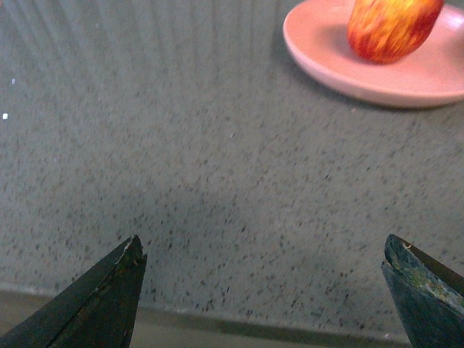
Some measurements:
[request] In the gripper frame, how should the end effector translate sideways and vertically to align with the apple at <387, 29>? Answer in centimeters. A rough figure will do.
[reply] Right 12cm / up 6cm.
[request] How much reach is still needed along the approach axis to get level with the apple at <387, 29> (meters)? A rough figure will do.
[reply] 0.19m.
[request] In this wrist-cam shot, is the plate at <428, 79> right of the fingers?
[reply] Yep.
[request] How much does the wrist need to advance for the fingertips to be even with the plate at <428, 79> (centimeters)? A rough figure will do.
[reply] 19cm.
